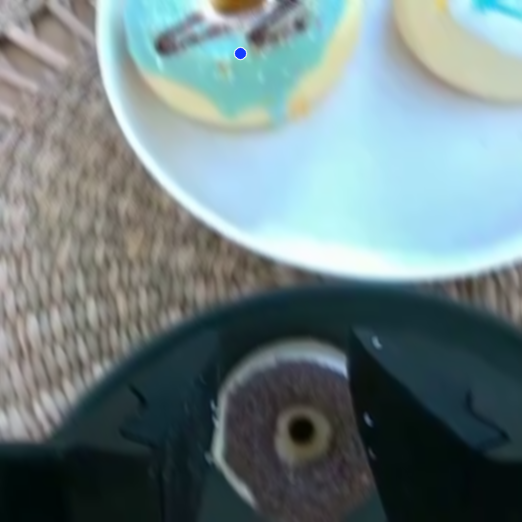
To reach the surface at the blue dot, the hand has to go left.
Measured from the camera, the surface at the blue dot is 144 millimetres away.
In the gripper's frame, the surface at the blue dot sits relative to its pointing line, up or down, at 68 millimetres up.
